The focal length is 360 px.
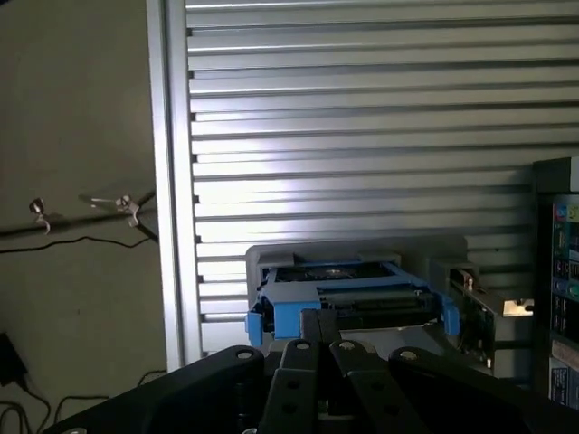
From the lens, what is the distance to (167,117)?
1.138 ft

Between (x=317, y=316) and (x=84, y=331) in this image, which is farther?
(x=84, y=331)

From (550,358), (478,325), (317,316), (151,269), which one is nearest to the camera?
(317,316)

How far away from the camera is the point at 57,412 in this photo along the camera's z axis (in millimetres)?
1284

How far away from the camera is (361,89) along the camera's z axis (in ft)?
1.122

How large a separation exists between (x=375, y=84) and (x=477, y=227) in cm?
17.2

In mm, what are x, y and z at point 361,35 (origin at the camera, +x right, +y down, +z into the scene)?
(69, -177, 338)

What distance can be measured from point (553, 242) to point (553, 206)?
34mm

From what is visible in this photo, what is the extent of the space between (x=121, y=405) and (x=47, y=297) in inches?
57.76

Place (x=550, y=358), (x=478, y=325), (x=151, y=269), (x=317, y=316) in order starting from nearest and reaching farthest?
(x=317, y=316) < (x=478, y=325) < (x=550, y=358) < (x=151, y=269)

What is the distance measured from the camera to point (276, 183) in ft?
1.144

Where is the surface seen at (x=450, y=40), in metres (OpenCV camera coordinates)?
(0.155, -0.173, 0.338)

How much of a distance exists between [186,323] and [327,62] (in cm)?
29.6

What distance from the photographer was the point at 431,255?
13.77 inches

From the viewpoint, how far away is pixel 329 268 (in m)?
0.304

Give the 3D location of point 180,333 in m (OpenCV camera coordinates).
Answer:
(-0.111, 0.115, 0.362)

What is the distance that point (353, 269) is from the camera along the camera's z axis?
0.960 feet

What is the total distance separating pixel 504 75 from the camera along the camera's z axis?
0.341 m

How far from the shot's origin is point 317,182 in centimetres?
34.8

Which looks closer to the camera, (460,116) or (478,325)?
(478,325)

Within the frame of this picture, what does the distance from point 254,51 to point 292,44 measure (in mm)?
37

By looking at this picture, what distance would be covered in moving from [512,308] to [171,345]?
30.3cm
